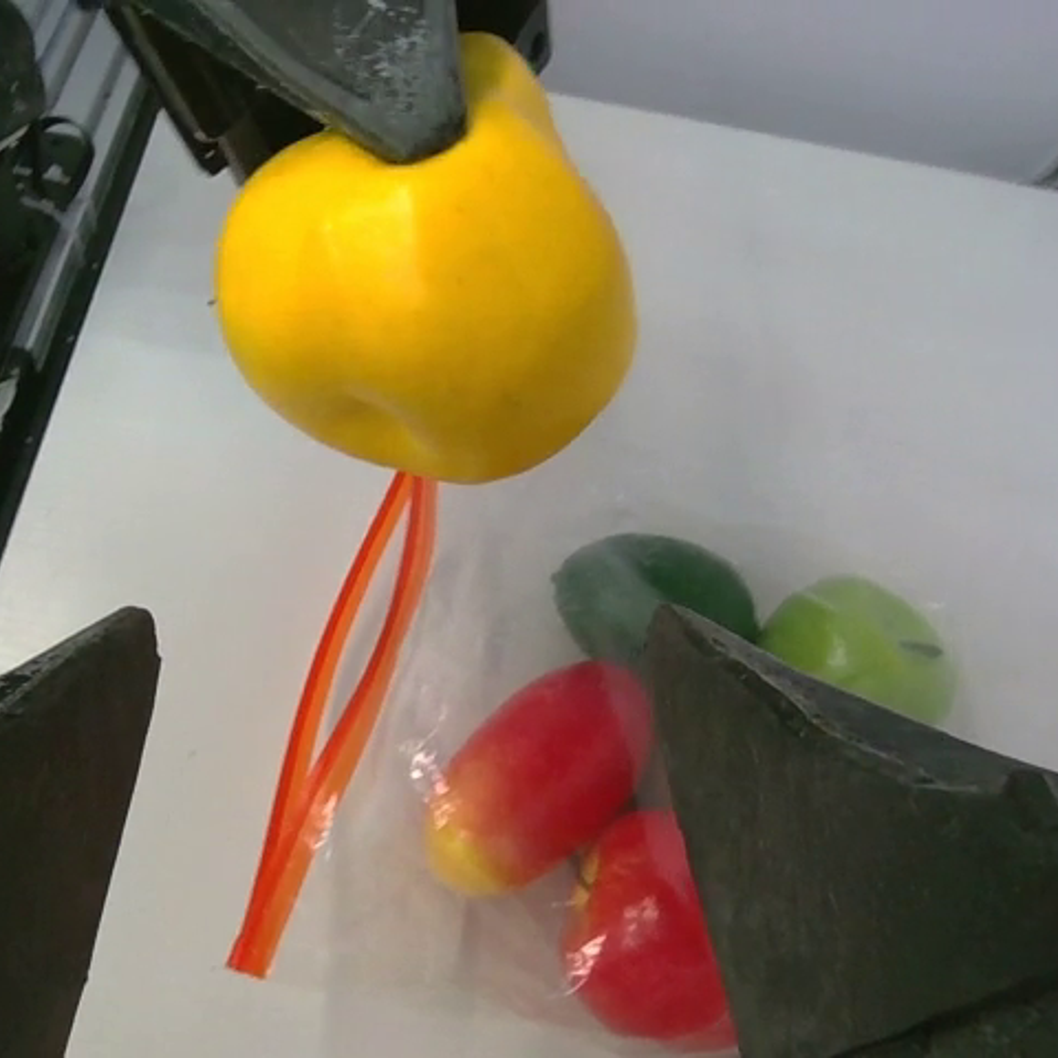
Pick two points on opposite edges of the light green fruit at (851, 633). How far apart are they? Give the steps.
Actual size ≈ 7.6 cm
Edge pixels: (786, 601), (953, 685)
Apparent size = √((953 − 786)² + (685 − 601)²) = 187 px
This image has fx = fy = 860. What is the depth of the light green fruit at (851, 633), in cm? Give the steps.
Distance = focal length × actual size / apparent size = 860 × 7.6 / 187 = 35.0 cm
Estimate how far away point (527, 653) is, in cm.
40.0
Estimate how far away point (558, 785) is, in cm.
31.2
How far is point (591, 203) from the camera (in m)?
0.133
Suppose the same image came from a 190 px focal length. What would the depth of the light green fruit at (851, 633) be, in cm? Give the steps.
Distance = focal length × actual size / apparent size = 190 × 7.6 / 187 = 7.7 cm
